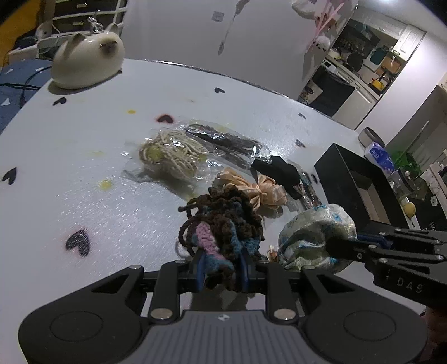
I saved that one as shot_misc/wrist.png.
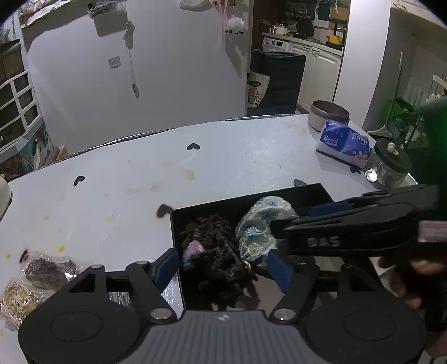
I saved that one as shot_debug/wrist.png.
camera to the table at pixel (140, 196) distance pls 13.1 inches
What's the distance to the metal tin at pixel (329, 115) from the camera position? 16.9 inches
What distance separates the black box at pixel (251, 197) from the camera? 9.6 inches
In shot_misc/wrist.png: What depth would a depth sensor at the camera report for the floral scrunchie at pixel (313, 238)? 7.1 inches
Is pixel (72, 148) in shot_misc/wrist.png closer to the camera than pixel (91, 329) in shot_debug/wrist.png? no
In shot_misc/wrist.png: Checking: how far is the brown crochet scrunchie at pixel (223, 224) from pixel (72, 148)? 9.5 inches
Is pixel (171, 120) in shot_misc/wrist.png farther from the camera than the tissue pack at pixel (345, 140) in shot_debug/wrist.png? no
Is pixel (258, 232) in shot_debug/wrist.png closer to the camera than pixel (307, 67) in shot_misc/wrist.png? yes
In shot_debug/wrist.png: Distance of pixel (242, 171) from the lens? 14.7 inches
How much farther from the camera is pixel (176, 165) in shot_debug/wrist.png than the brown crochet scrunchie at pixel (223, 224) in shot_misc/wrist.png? 9.2 inches
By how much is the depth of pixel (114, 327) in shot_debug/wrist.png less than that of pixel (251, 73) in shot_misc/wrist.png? 38.9 inches
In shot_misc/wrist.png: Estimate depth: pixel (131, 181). 9.3 inches
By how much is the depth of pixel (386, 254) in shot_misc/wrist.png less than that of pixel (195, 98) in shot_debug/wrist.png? 34.3 inches
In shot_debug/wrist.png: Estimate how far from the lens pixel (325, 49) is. 55.4 inches
